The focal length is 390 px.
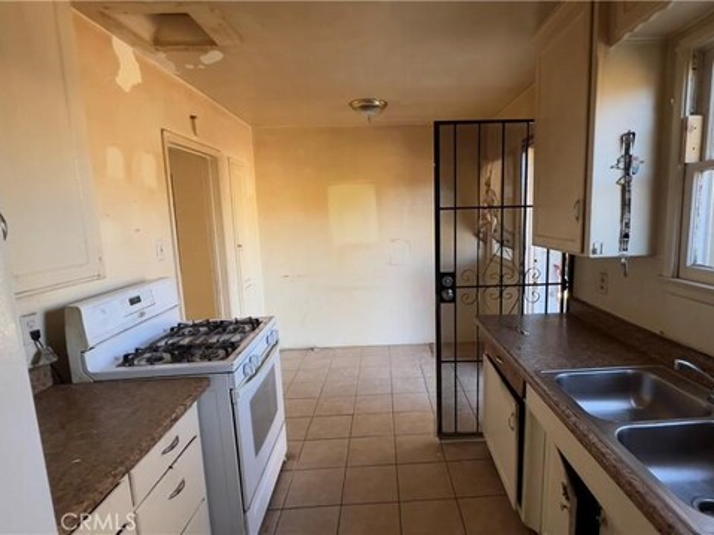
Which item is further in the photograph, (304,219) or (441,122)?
(304,219)

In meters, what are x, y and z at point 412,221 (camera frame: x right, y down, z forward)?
(0.62, -0.50, 4.24)

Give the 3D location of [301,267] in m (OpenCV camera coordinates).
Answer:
(-0.58, 0.00, 4.43)

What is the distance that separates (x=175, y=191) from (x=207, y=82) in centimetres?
108

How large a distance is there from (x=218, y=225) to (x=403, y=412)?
7.02ft

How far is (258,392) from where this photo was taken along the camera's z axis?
6.44 ft

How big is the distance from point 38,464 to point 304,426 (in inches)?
93.4

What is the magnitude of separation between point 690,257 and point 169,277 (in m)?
2.65

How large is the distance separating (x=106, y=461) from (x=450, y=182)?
3.75m

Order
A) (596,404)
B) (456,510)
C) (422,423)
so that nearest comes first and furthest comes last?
(596,404), (456,510), (422,423)

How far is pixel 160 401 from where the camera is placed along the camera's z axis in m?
1.47

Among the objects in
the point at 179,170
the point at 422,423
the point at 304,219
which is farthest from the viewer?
the point at 304,219

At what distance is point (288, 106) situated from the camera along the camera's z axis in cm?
343

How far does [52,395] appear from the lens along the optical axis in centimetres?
158

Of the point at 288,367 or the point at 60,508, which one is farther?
the point at 288,367

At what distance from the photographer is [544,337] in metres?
1.83

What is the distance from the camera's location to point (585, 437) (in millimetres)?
1048

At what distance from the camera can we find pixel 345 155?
13.8 ft

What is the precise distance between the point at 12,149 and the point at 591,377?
85.3 inches

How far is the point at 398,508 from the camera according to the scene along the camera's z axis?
204 centimetres

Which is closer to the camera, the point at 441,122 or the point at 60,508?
the point at 60,508

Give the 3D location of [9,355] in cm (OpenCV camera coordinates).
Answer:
(-51, 13, 65)

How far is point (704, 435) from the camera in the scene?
3.52ft
